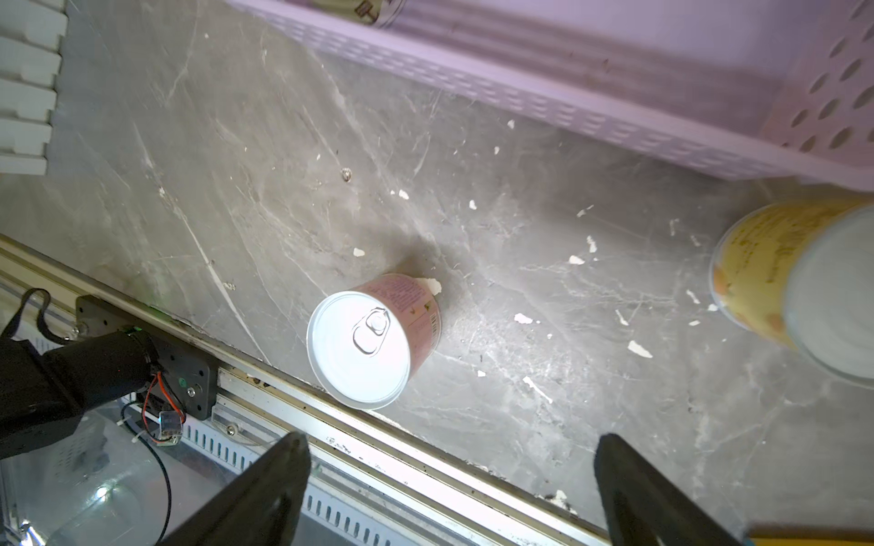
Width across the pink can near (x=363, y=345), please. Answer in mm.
74 millimeters
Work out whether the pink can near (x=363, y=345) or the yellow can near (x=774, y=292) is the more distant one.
the pink can
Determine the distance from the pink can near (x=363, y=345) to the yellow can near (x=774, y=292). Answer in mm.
215 millimeters
